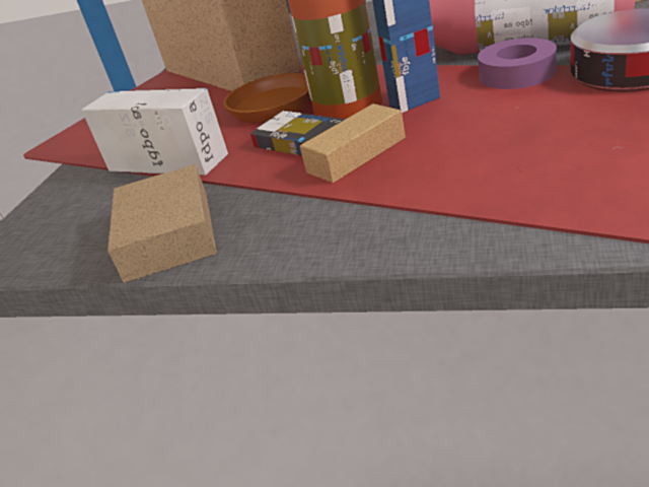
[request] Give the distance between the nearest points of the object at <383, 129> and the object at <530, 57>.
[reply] 9.9cm
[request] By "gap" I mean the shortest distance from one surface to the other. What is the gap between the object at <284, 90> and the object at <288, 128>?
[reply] 1.0cm
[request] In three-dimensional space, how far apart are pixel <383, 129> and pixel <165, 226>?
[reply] 17.1cm
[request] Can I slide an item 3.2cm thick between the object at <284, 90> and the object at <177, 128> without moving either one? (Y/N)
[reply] Y
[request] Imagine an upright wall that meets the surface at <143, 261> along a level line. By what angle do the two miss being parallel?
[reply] 0°
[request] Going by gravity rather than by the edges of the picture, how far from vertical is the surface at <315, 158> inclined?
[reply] 0°
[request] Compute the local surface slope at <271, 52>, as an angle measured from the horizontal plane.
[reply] 90°
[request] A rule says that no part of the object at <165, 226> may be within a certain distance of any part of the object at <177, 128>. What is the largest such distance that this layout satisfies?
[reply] 2.7cm
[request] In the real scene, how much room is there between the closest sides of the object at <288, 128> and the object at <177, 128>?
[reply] 2.2cm
